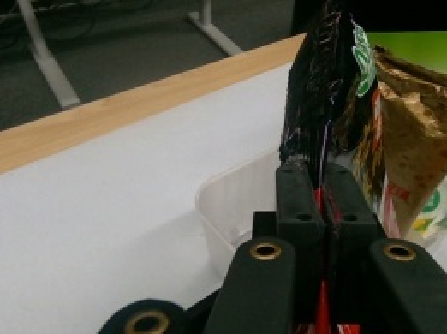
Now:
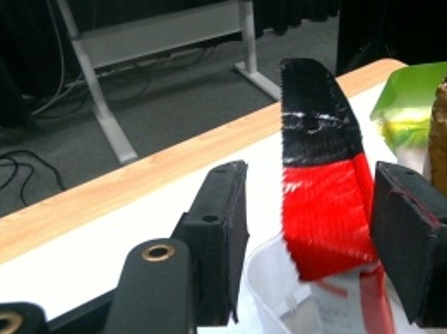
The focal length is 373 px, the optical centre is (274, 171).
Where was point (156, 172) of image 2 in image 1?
[109, 114]
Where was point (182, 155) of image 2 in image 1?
[135, 99]
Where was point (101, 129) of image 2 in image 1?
[39, 70]
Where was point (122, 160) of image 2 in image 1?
[63, 104]
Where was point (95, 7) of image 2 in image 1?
out of view
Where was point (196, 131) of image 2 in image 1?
[144, 80]
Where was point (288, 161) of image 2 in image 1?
moved
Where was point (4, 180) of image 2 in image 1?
out of view
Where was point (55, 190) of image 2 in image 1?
out of view
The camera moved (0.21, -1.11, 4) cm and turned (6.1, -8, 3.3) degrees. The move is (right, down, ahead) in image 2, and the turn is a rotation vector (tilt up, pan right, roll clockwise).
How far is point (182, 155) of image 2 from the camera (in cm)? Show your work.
Match in image 1: (135, 99)
Lens distortion: small
Corrected for the turn = (135, 99) rotated by (-6.1, 8, -3.3) degrees = (191, 148)
Disparity in x = 191 - 182 = 9 px, too small to triangulate
Estimated depth ≈ 48.8 cm
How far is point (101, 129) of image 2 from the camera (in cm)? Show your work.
Match in image 1: (39, 70)
Lens distortion: small
Corrected for the turn = (39, 70) rotated by (-6.1, 8, -3.3) degrees = (106, 128)
Disparity in x = 106 - 101 = 5 px, too small to triangulate
Estimated depth ≈ 159.9 cm
